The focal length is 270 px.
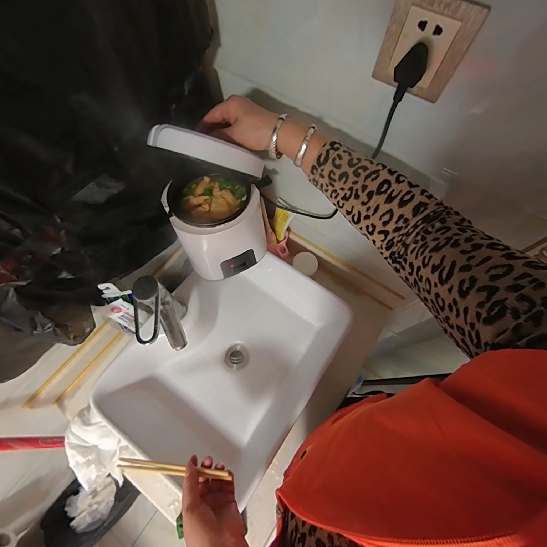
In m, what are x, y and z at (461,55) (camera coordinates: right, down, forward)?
(0.185, -0.215, 0.265)

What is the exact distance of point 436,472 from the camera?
0.561ft

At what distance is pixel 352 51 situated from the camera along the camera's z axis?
12.54 inches

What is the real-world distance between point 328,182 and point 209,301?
418mm

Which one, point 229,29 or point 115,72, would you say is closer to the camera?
point 115,72

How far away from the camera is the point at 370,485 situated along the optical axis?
19.4 centimetres

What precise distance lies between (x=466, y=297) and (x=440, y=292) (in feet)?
0.115

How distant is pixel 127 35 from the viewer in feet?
0.990

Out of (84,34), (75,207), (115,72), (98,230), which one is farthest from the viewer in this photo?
(98,230)

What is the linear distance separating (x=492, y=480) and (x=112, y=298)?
0.568 meters

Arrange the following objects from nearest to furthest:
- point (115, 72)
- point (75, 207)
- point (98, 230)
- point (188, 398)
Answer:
point (115, 72)
point (75, 207)
point (98, 230)
point (188, 398)

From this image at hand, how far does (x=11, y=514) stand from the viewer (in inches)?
29.26

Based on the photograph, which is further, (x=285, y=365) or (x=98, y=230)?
(x=285, y=365)

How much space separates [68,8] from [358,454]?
0.475m

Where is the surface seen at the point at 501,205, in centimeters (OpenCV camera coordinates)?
(29.8, -8.9, 35.1)

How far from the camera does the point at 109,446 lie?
50.4 centimetres

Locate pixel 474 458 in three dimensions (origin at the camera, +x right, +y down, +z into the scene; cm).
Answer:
(12.1, 11.1, 16.2)

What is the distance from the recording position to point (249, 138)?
1.192ft

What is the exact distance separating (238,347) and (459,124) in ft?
1.800

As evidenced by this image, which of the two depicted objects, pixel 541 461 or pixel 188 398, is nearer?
pixel 541 461

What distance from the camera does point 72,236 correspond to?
377mm

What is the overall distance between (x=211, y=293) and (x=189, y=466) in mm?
364

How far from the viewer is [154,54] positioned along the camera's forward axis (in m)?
0.339
